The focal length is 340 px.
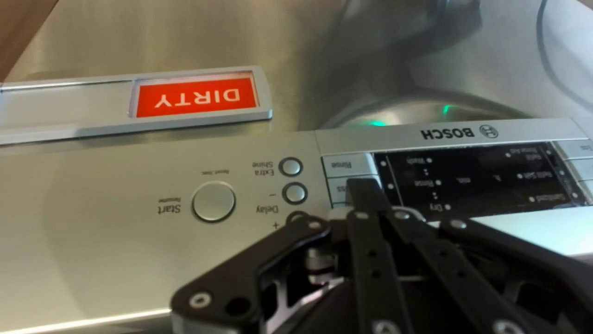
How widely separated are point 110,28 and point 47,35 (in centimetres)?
4.4

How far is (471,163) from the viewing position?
0.648 ft

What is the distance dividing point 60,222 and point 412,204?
17.2 centimetres

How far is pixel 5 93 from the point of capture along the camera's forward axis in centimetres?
20.6

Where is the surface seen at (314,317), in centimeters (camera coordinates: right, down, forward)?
(0.4, 3.6, 8.3)

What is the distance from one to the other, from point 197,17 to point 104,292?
9.65 inches

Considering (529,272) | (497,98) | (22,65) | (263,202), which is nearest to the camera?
(529,272)

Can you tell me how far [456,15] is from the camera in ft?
1.187

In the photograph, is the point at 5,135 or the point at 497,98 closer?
the point at 5,135

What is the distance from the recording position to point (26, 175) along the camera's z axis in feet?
0.565

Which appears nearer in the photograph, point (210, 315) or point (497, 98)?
point (210, 315)

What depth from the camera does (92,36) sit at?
10.47 inches

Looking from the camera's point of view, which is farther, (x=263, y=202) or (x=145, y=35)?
(x=145, y=35)

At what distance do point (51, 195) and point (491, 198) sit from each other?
0.745ft

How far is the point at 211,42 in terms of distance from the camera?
27.5 centimetres

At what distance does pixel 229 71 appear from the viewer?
0.236 metres

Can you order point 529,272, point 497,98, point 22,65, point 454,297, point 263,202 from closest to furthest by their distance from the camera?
point 454,297
point 529,272
point 263,202
point 22,65
point 497,98

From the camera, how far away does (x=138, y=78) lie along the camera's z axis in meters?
0.224

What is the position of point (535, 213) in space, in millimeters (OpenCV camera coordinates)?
(128, 25, 184)

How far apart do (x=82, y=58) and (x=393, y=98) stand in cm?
22.7

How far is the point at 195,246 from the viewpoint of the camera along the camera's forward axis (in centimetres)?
15.5

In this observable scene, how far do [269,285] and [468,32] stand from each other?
0.340 m

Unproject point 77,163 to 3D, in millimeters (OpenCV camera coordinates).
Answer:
(-115, -2, 176)
